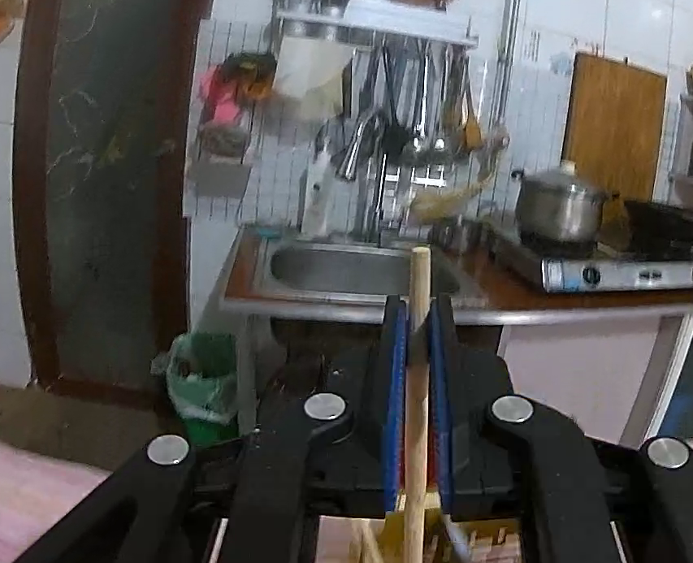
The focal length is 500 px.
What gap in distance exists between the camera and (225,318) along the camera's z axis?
1.598 m

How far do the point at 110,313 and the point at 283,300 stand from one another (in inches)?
35.70

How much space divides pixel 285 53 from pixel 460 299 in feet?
2.481

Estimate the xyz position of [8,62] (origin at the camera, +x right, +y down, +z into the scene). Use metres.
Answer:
(-1.136, -0.626, 1.250)

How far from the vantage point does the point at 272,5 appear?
127.9 centimetres

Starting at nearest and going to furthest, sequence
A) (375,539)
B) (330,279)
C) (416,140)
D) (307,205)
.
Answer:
(375,539), (330,279), (416,140), (307,205)

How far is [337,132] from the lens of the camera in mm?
1387

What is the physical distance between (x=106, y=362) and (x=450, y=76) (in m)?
1.516

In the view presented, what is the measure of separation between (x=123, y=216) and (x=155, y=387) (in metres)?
0.619

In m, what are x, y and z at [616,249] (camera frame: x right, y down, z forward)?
(0.764, -0.069, 1.286)

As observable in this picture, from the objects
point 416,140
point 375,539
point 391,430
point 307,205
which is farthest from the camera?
point 307,205

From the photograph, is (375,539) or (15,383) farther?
(15,383)

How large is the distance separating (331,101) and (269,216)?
0.400 meters

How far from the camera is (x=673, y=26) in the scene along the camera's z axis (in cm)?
142.2

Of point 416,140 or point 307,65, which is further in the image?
point 416,140

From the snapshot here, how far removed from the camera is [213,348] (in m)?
1.486

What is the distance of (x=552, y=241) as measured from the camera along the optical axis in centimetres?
124.1

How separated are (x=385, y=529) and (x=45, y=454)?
4.995 ft

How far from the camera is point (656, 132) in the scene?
60.45 inches

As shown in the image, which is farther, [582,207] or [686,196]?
[686,196]

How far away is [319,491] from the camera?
0.073 meters

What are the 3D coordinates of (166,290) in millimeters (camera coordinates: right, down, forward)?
(-589, 46, 1572)

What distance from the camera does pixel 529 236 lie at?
127.4cm
